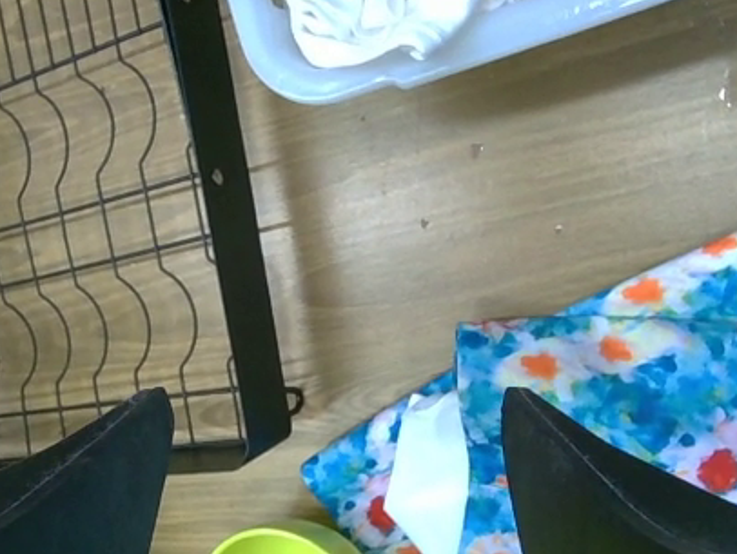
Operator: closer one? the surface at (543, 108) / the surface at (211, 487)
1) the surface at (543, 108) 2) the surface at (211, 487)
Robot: 1) the surface at (543, 108)
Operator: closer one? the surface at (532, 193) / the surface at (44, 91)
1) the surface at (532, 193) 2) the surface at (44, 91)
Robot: 1) the surface at (532, 193)
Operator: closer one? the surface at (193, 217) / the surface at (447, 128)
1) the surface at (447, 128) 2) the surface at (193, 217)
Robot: 1) the surface at (447, 128)
